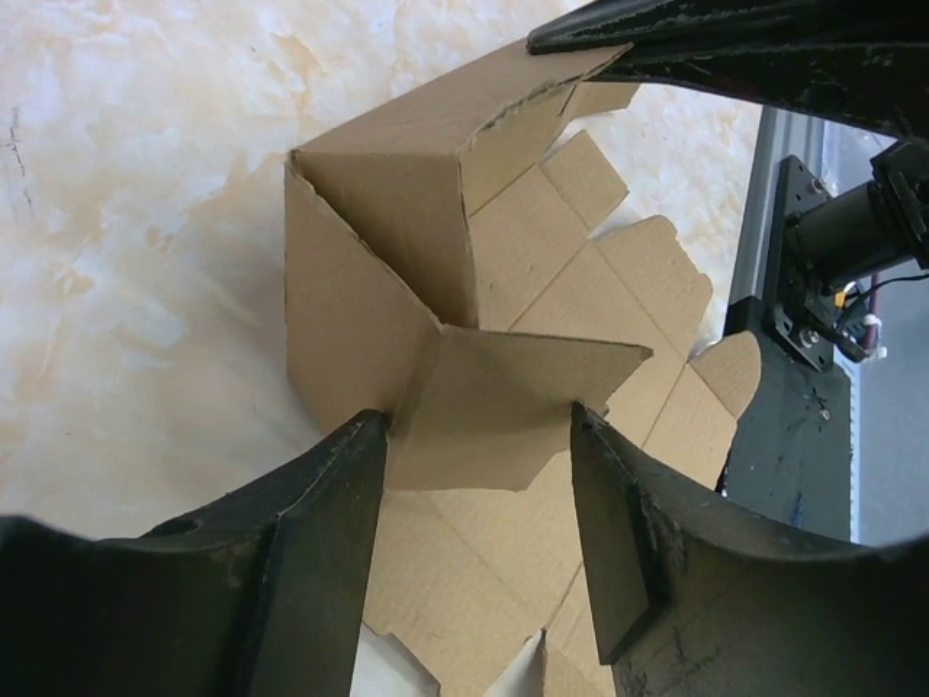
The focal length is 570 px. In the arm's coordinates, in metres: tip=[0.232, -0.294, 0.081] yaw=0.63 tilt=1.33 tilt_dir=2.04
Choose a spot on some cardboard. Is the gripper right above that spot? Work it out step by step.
Cardboard: at (459, 305)
Going straight down, the gripper lands at: (475, 422)
Error right in the image ≈ -0.023 m
Error up in the image ≈ 0.013 m
Image right, in the arm's axes = (cos(yaw), sin(yaw)) = (cos(0.63), sin(0.63)) = (0.808, 0.589)
Image up, in the arm's axes = (-sin(yaw), cos(yaw)) = (-0.589, 0.808)
Move = error right * image right + error up * image up = -0.023 * (0.808, 0.589) + 0.013 * (-0.589, 0.808) = (-0.026, -0.003) m
Goal = tip + move = (0.232, -0.294) + (-0.026, -0.003) = (0.206, -0.297) m
Length of the move = sqrt((-0.026)^2 + (-0.003)^2) = 0.026 m
Lined up (within 0.02 m)? 0.026 >= 0.02, so no
